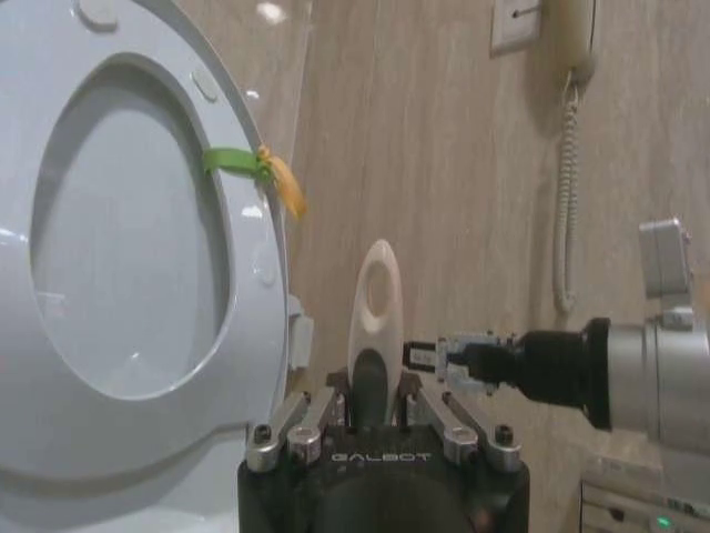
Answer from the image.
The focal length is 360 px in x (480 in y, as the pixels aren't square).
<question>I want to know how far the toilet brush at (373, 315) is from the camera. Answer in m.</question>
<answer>The toilet brush at (373, 315) sits about 0.175 metres away.</answer>
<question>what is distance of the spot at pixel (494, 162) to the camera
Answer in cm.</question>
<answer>Close to 69.6 centimetres.</answer>
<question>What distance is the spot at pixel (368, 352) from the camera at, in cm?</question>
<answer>17.1 centimetres, roughly.</answer>
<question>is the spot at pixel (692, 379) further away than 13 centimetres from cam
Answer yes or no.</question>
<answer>yes</answer>
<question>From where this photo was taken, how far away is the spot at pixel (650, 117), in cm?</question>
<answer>Maybe 56.6 centimetres.</answer>
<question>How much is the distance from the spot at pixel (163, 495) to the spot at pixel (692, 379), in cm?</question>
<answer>Roughly 51.8 centimetres.</answer>
